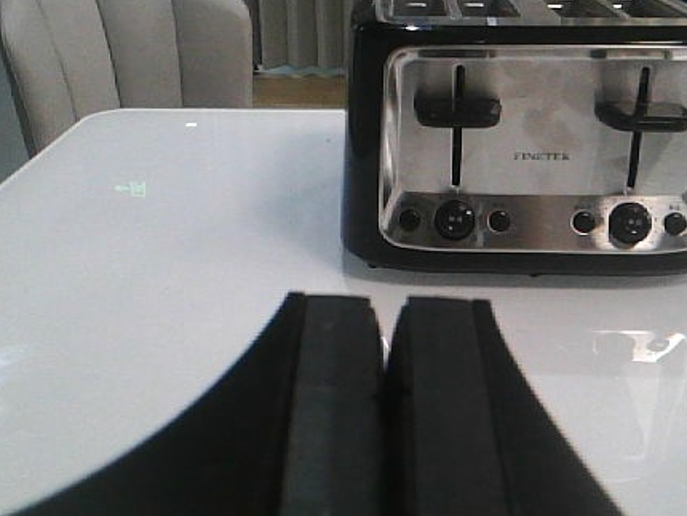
viewer distance to the spot at pixel [652, 5] = 560 mm
closest between the spot at pixel [47, 187] and the spot at pixel [457, 186] = the spot at pixel [457, 186]
the spot at pixel [476, 457] camera depth = 82 mm
the spot at pixel [179, 500] observed depth = 72 mm
lens-to-spot at pixel [7, 10] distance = 1344 mm
the spot at pixel [551, 361]–the spot at pixel [476, 457] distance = 390 mm
